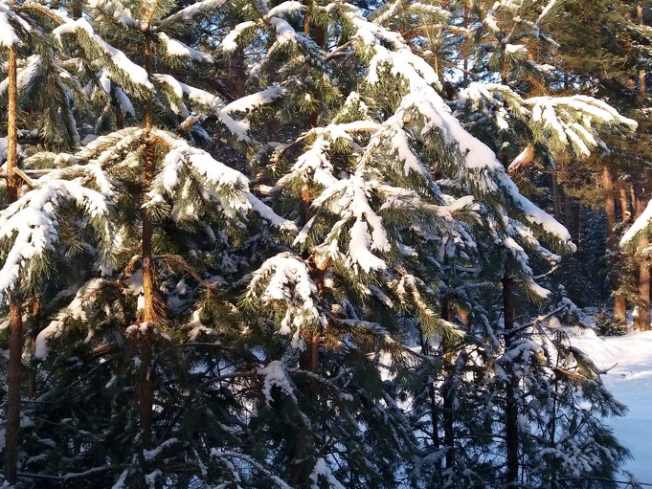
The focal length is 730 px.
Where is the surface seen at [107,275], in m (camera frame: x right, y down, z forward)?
(-1.43, 0.20, 4.73)

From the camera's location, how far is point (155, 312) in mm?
4614

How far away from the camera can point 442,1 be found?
961cm

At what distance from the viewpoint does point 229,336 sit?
4927 mm

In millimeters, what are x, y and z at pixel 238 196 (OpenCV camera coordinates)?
(-478, -262, 3963)

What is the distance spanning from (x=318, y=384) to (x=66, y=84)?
8.87 ft

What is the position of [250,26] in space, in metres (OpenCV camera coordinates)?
(-0.59, -1.70, 5.58)

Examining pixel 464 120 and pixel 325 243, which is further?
pixel 464 120

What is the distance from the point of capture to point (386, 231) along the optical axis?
4.74 metres

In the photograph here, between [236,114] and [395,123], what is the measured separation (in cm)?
166

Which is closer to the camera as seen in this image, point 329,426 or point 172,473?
point 172,473

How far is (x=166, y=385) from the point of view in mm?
4898

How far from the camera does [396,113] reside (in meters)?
4.47

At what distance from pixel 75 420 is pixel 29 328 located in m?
0.68

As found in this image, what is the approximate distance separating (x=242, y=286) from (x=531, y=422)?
5.56m

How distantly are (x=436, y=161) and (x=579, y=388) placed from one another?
4826 millimetres

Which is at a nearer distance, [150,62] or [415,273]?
[150,62]

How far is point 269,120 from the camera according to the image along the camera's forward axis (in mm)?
6674

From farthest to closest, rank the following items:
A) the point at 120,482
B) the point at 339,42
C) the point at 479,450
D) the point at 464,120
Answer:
the point at 479,450
the point at 464,120
the point at 339,42
the point at 120,482

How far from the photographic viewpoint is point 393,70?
463cm

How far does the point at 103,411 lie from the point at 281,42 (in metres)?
2.95

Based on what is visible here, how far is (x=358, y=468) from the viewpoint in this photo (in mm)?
5544

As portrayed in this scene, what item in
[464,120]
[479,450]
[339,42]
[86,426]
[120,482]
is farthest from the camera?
[479,450]
